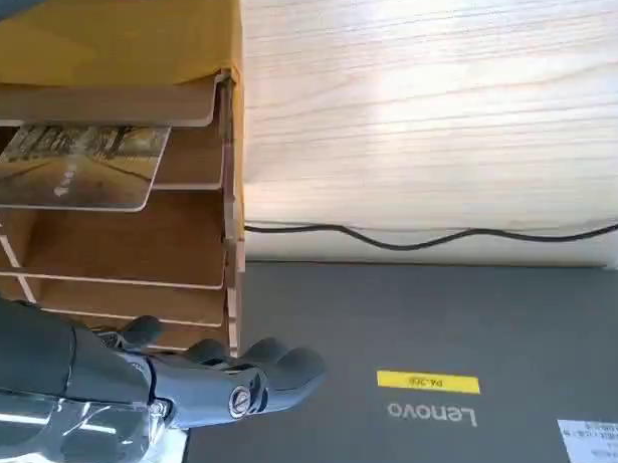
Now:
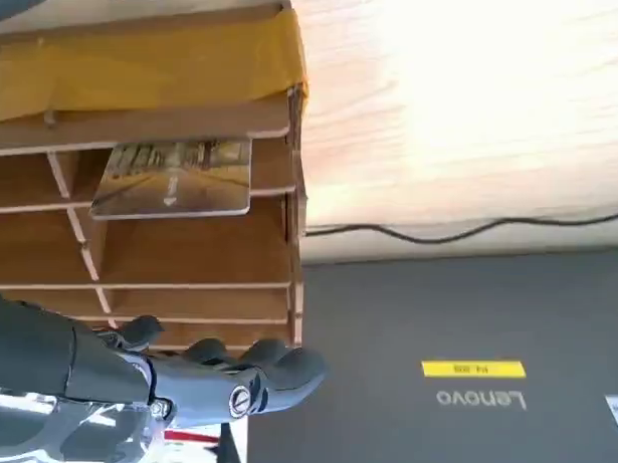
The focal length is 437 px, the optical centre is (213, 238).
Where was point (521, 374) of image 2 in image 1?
[475, 390]
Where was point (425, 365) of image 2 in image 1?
[380, 374]
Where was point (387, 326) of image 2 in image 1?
[346, 331]
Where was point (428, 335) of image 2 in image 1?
[387, 344]
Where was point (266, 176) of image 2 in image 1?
[189, 170]
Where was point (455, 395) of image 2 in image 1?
[407, 407]
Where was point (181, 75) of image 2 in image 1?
[104, 51]
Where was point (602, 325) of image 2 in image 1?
[564, 346]
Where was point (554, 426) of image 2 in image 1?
[502, 446]
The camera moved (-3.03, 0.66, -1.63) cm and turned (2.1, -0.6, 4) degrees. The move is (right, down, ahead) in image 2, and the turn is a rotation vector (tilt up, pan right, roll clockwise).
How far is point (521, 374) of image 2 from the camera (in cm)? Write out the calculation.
In image 1: (475, 390)
Lens distortion: small
Corrected for the turn = (475, 390) rotated by (-2.1, 0.6, -4) degrees = (495, 390)
Shift in x = 495 - 521 = -26 px
Pixels from centre = 495 - 213 = 282 px
Depth = (focal length * move right - pixels from centre * move ahead) / shift = (437 * (-3.03) - 282 * (-1.63)) / (-26) = (-1324.11 - (-459.66)) / (-26) = -864.45 / (-26) = 33.2 cm
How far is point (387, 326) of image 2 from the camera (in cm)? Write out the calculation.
In image 1: (346, 331)
Lens distortion: small
Corrected for the turn = (346, 331) rotated by (-2.1, 0.6, -4) degrees = (359, 338)
Shift in x = 359 - 387 = -28 px
Pixels from centre = 359 - 213 = 146 px
Depth = (focal length * move right - pixels from centre * move ahead) / shift = (437 * (-3.03) - 146 * (-1.63)) / (-28) = (-1324.11 - (-237.98)) / (-28) = -1086.13 / (-28) = 38.8 cm
